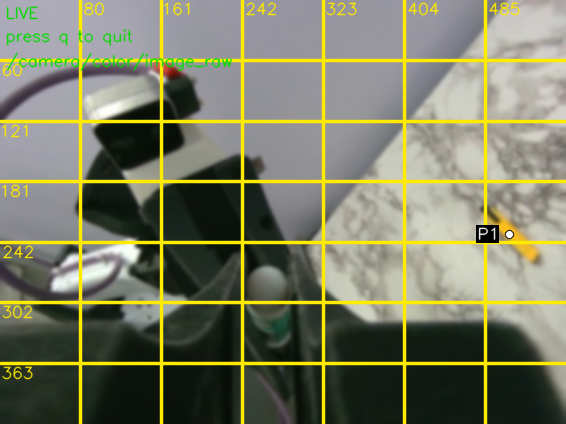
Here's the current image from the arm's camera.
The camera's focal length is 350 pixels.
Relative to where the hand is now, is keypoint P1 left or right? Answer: right
